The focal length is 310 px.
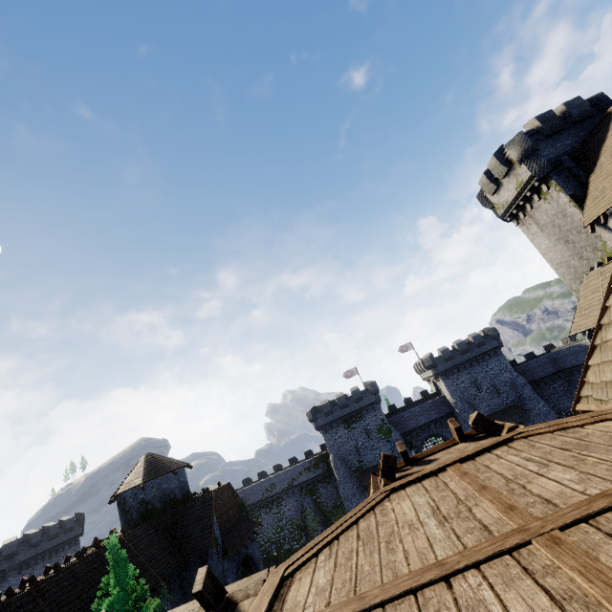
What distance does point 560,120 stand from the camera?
2219 centimetres

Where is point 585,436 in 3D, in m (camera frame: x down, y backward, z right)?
(1.78, -4.18, 3.82)

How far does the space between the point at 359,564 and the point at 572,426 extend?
381 cm

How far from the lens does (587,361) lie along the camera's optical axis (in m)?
5.64

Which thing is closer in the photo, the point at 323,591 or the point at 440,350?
the point at 323,591

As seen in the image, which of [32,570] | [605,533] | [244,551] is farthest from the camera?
[32,570]

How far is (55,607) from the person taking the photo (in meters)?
14.8

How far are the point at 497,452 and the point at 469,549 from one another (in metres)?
2.79

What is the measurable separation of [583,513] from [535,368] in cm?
5355

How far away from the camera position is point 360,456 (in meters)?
44.8

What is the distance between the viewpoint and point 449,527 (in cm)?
347

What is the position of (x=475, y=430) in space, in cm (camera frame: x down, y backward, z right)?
(264, -647, 359)

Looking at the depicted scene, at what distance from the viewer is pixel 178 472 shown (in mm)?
26578

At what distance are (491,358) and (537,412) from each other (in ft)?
28.8

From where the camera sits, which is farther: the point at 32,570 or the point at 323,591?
the point at 32,570

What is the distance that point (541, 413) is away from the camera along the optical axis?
41562mm

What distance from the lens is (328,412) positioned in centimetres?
4666

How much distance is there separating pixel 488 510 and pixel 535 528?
805 mm

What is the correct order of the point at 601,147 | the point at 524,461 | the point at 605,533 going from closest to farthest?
the point at 605,533
the point at 524,461
the point at 601,147

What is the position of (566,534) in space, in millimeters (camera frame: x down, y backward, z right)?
(1885, -2529, 2154)

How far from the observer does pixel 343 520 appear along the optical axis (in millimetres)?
4887

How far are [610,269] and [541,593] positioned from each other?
24503mm
